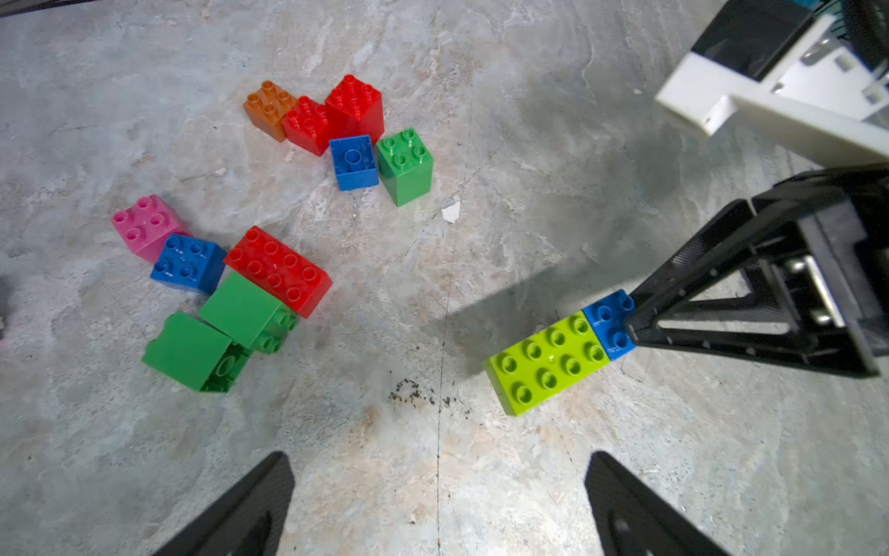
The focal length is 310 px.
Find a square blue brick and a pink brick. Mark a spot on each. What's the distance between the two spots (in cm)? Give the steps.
Square blue brick: at (190, 265), depth ≈ 20.5 cm
Pink brick: at (149, 221), depth ≈ 21.2 cm
Difference in the image plane ≈ 4.3 cm
Depth difference = 21.2 − 20.5 = 0.7 cm
Straight-line distance = √(difference in the image plane² + depth difference²) = √(4.3² + 0.7²) = 4.4 cm
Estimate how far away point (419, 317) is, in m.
0.233
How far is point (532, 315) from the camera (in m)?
0.242
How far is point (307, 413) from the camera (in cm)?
20.6
